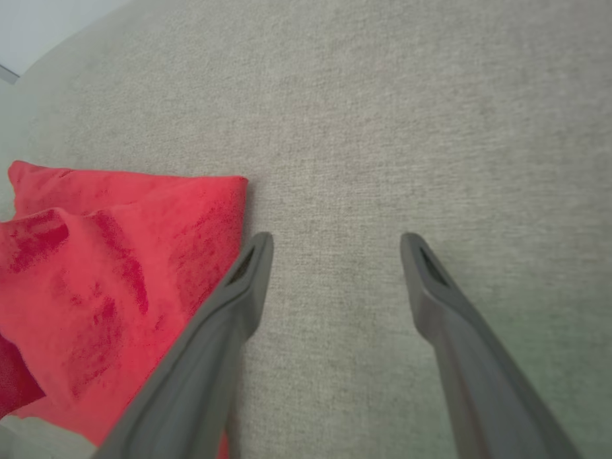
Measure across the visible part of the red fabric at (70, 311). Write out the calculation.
Actual span ≈ 15.2 cm
Edge pixels: (63, 427), (80, 171)
Apparent span = √((80 − 63)² + (427 − 171)²) = 257 px
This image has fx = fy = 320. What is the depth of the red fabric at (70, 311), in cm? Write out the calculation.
Depth = focal length × actual span ÷ apparent span = 320 × 15.2 ÷ 257 = 18.9 cm
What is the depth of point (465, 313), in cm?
7.4
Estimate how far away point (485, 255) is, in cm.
11.9
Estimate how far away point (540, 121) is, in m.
0.125
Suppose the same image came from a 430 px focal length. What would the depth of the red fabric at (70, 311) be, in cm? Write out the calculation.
Depth = focal length × actual span ÷ apparent span = 430 × 15.2 ÷ 257 = 25.4 cm
